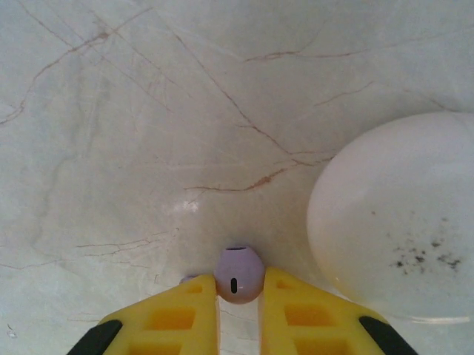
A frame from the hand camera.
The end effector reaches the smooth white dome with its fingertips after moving 3.0 centimetres to the right, 4.1 centimetres up and 2.2 centimetres back.
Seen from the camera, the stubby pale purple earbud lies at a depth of 8.4 centimetres.
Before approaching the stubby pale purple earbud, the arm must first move 0.0 centimetres to the left and 1.0 centimetres up.
